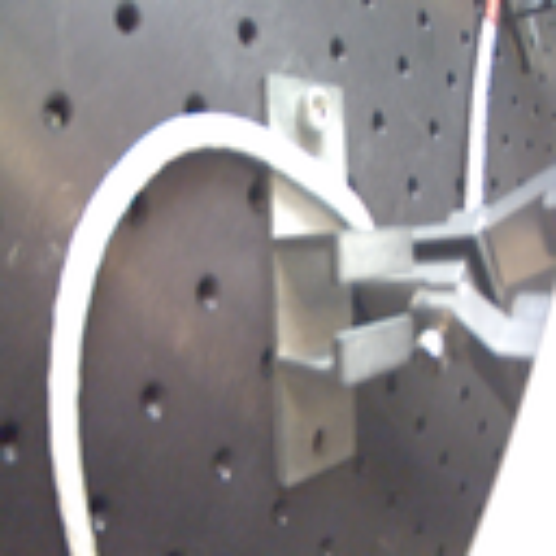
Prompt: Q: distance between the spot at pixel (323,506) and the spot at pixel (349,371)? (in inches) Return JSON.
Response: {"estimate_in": 2.0}

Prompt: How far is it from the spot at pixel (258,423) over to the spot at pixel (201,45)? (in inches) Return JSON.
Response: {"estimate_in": 3.0}

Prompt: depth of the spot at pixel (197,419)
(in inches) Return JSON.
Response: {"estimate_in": 4.4}

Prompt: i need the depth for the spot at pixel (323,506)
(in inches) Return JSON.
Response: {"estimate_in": 5.4}

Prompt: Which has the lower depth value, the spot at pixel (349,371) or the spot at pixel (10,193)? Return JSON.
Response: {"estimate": "spot at pixel (10,193)"}

